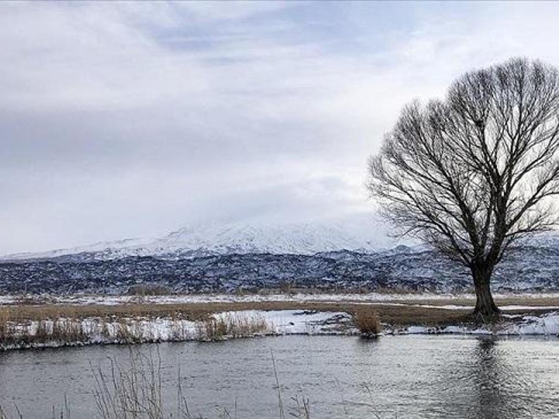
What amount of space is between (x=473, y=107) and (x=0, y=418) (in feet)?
94.1

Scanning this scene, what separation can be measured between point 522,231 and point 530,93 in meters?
6.60

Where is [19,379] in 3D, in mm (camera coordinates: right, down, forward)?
(-6785, 4428, 18463)

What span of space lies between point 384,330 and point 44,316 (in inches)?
593

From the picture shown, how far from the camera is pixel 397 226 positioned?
117ft

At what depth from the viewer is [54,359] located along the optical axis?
22.9 metres

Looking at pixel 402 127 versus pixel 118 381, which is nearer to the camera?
pixel 118 381

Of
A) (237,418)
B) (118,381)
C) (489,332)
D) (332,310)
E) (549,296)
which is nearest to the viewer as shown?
(237,418)

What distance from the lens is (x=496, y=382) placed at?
17.0 metres

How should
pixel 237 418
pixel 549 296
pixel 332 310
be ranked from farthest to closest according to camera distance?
pixel 549 296, pixel 332 310, pixel 237 418

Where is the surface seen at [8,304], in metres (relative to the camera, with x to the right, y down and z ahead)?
(-21.32, 7.47, 55.73)

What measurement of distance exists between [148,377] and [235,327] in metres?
12.6

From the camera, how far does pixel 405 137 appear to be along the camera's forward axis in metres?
35.2

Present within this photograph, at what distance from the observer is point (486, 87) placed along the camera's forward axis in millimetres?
33917

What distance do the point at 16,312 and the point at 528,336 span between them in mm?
26156

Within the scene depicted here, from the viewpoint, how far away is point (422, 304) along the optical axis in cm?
5325

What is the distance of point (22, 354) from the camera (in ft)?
79.2

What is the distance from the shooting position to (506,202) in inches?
1329

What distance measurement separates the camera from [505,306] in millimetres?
46748

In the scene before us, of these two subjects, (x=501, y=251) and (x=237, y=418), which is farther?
(x=501, y=251)

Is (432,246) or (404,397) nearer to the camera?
(404,397)

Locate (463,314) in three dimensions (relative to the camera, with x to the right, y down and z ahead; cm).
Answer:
(955, 545, 3636)

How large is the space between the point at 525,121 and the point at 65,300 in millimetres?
51711
